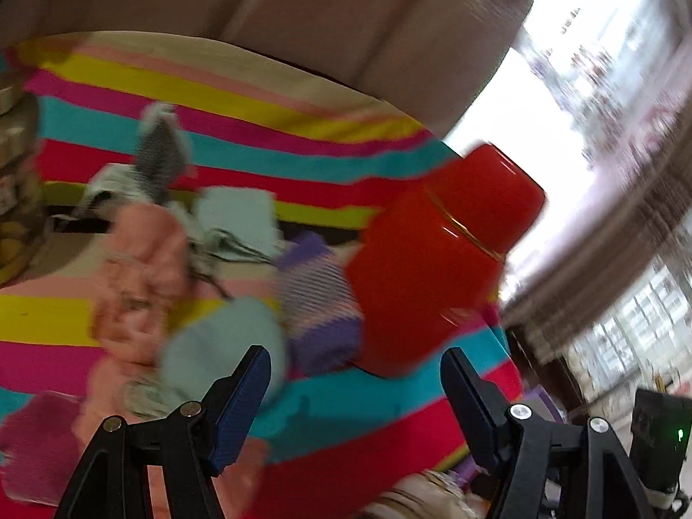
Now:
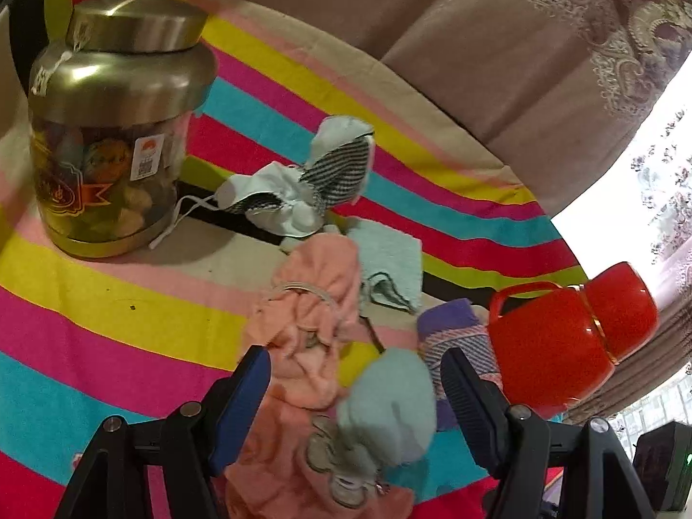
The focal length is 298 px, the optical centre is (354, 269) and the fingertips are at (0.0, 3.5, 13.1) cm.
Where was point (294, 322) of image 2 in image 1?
[110, 288]
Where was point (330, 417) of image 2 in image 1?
[154, 366]
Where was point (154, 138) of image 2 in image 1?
[4, 180]
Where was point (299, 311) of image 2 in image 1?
[112, 278]
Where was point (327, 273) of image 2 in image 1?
[129, 240]
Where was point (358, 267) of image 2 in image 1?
[177, 230]
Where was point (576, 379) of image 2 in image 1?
[449, 285]
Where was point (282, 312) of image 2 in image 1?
[102, 283]
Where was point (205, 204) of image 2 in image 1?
[68, 218]
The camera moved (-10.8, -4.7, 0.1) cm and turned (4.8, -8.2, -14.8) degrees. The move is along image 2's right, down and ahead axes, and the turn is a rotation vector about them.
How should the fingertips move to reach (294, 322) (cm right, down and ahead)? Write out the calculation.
Same point in image 1: (110, 288)
Lens distortion: too large to triangulate
Depth ≈ 18.1 cm
Right of the camera ≈ -3.8 cm
Down from the camera ≈ 3.3 cm
Offset = (right, down, depth) − fingertips = (-3.8, 3.3, 18.1) − (0.0, 3.5, 13.1) = (-3.8, -0.2, 5.0) cm
Would closing now pinch that exact spot? no
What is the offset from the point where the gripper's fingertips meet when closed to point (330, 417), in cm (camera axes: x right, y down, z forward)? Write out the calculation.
Same point in image 1: (154, 366)
Lens distortion: too large to triangulate
Depth ≈ 17.4 cm
Right of the camera ≈ -1.6 cm
Down from the camera ≈ 9.5 cm
Offset = (right, down, depth) − fingertips = (-1.6, 9.5, 17.4) − (0.0, 3.5, 13.1) = (-1.6, 6.0, 4.3) cm
Would closing now pinch that exact spot? no
